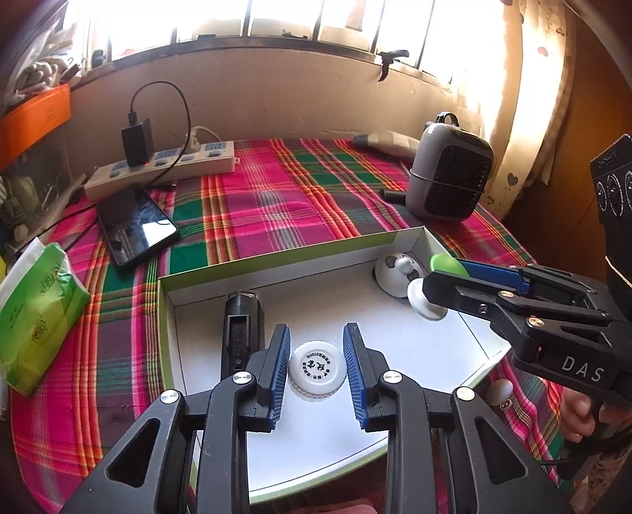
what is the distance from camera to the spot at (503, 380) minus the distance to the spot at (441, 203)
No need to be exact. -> -0.14 m
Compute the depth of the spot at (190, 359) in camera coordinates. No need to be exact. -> 0.14 m
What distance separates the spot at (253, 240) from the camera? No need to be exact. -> 0.23 m
